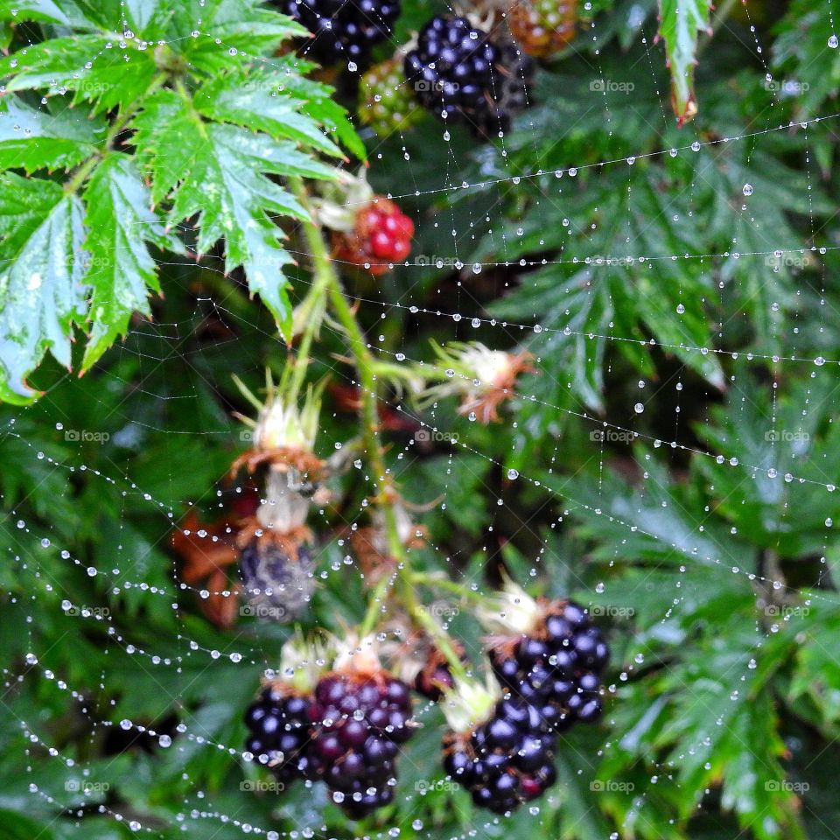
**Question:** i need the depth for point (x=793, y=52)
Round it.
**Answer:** around 25 cm

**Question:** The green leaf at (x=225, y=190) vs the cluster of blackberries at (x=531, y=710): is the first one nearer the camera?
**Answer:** yes

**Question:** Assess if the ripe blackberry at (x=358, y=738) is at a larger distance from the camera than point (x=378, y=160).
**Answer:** no

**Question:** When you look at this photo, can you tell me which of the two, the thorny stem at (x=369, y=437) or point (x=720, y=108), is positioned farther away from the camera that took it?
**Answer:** point (x=720, y=108)

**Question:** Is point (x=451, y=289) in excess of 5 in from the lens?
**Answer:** yes

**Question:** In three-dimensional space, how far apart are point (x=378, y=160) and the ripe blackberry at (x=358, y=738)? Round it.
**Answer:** around 12 cm

